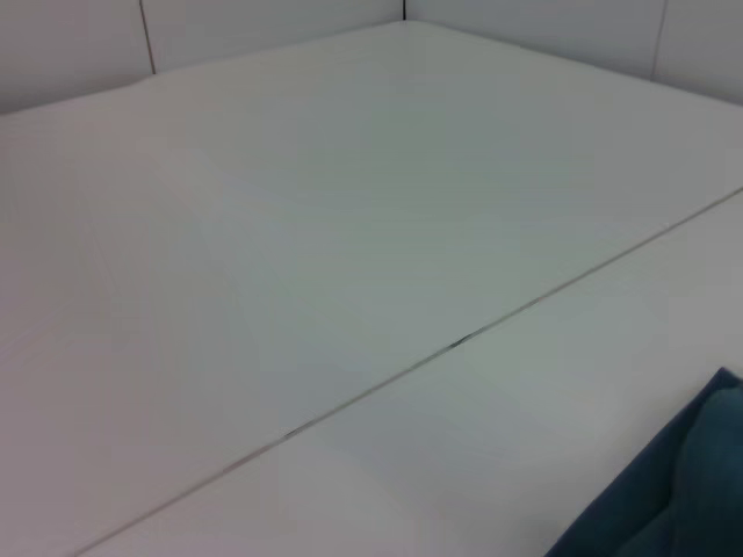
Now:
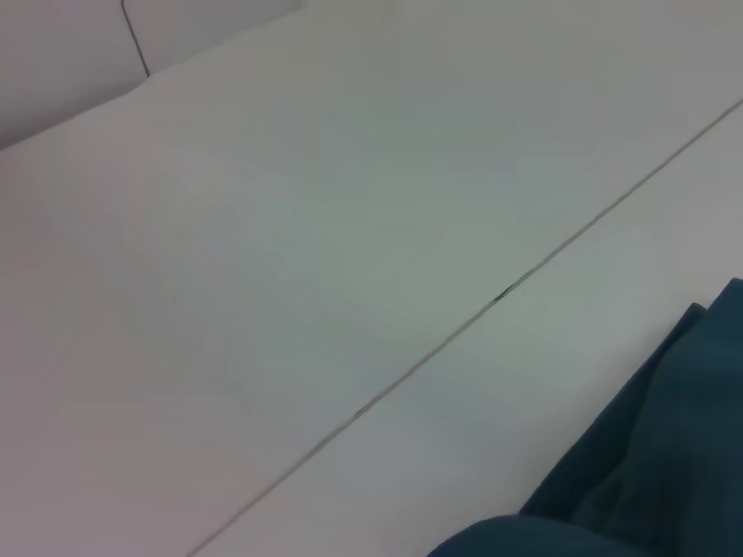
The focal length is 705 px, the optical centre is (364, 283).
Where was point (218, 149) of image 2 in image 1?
[206, 153]
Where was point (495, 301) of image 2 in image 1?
[447, 347]
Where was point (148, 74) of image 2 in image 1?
[153, 72]
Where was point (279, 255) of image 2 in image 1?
[241, 266]
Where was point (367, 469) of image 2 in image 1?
[281, 495]
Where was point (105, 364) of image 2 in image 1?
[37, 344]
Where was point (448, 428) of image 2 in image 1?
[374, 467]
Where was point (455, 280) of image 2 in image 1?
[412, 320]
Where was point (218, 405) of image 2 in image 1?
[144, 404]
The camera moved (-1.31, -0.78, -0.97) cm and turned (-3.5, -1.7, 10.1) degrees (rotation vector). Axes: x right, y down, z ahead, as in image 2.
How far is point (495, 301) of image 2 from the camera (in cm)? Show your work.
In image 1: (447, 347)
Lens distortion: small
Corrected for the turn = (447, 347) rotated by (3.5, 1.7, -10.1) degrees = (474, 287)
Shift in x = 474 − 495 = -21 px
Pixels from centre = 474 − 364 = 110 px
Depth = (focal length × move right − pixels from centre × move ahead) / shift = (705 × (-1.31) − 110 × (-0.97)) / (-21) = (-923.55 − (-106.7)) / (-21) = -816.85 / (-21) = 38.9 cm
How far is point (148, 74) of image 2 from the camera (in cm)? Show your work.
In image 1: (153, 72)
Lens distortion: small
Corrected for the turn = (153, 72) rotated by (3.5, 1.7, -10.1) degrees = (134, 66)
Shift in x = 134 − 148 = -14 px
Pixels from centre = 134 − 364 = -230 px
Depth = (focal length × move right − pixels from centre × move ahead) / shift = (705 × (-1.31) − (-230) × (-0.97)) / (-14) = (-923.55 − 223.1) / (-14) = -1146.65 / (-14) = 81.9 cm
